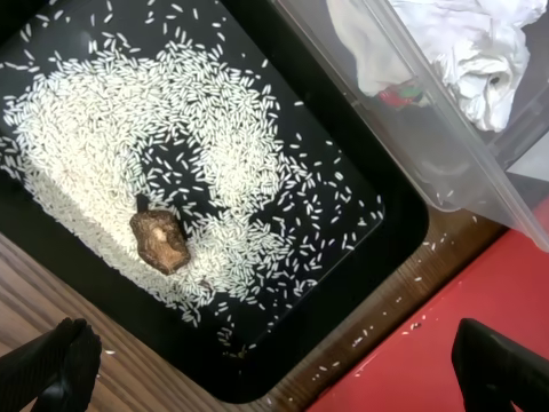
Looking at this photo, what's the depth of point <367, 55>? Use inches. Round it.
Approx. 9 inches
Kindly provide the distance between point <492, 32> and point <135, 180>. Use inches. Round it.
Approx. 9 inches
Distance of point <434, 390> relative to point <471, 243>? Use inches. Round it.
Approx. 5 inches
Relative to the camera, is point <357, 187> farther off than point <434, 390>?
No
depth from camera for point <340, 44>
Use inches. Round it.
Approx. 9 inches
